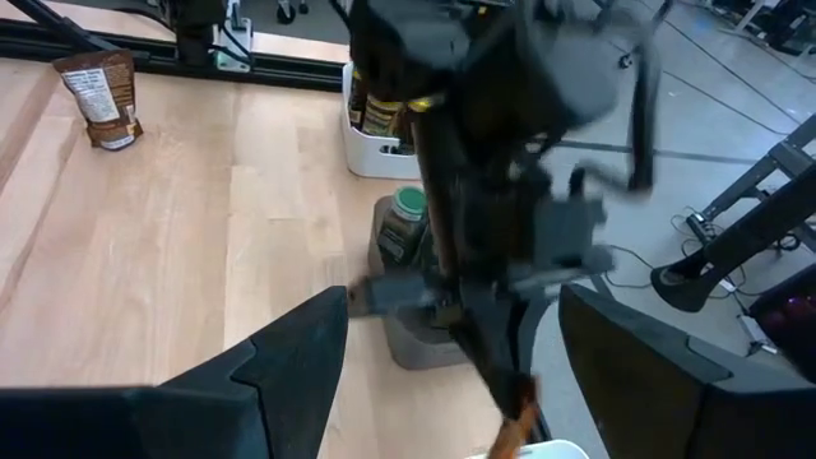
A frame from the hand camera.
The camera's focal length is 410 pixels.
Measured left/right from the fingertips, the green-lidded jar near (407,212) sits 14 mm left.
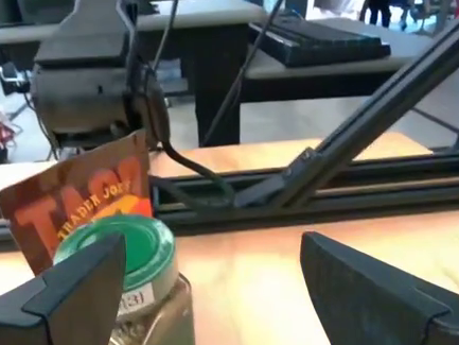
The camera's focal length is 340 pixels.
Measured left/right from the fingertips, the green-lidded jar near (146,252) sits 22 mm left.
